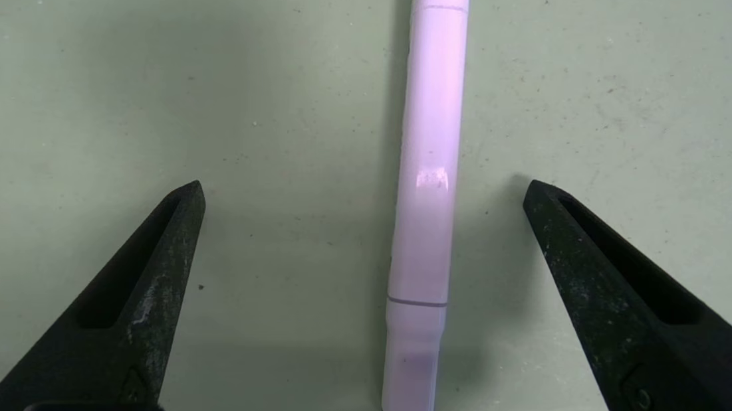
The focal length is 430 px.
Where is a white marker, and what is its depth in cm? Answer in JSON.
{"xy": [425, 200], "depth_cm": 11.0}
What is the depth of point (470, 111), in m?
0.115
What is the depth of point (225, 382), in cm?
11.8
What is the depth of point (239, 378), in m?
0.118
